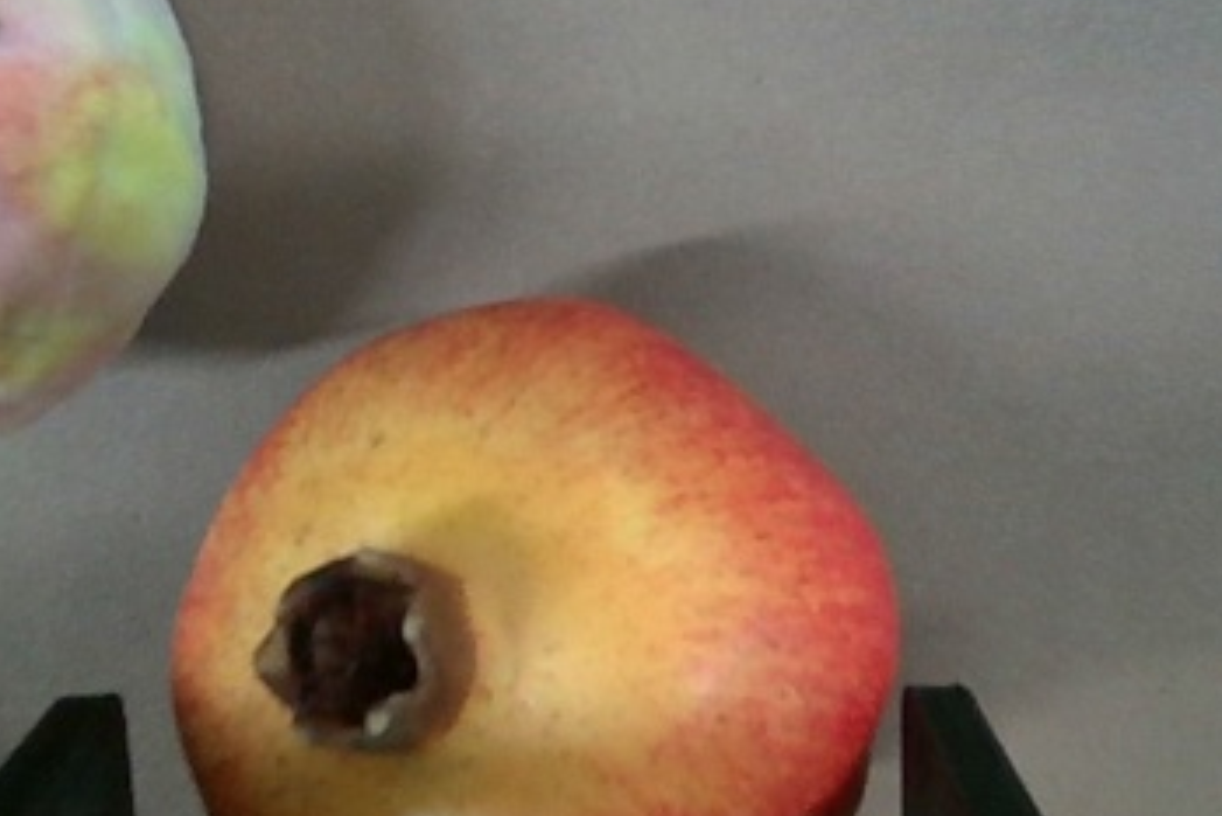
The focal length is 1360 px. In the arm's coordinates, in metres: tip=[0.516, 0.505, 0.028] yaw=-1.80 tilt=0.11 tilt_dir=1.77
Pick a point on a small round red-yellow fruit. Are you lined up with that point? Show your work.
Small round red-yellow fruit: pixel (537, 663)
Going straight down, the gripper lands at: (518, 722)
Gap right in the picture ≈ 0.008 m
Gap up in the picture ≈ 0.028 m
Picture right, in the arm's axes = (cos(yaw), sin(yaw)) = (cos(-1.80), sin(-1.80)) = (-0.227, -0.974)
Picture up, in the arm's axes = (-sin(yaw), cos(yaw)) = (0.974, -0.227)
Move = gap right · picture right + gap up · picture up = 0.008 · (-0.227, -0.974) + 0.028 · (0.974, -0.227) = (0.025, -0.014) m
Target = tip + move = (0.516, 0.505) + (0.025, -0.014) = (0.541, 0.491) m
Length of the move = √(0.025² + (-0.014)²) = 0.029 m
Lined up (within 0.02 m)? 0.029 ≥ 0.02, so no
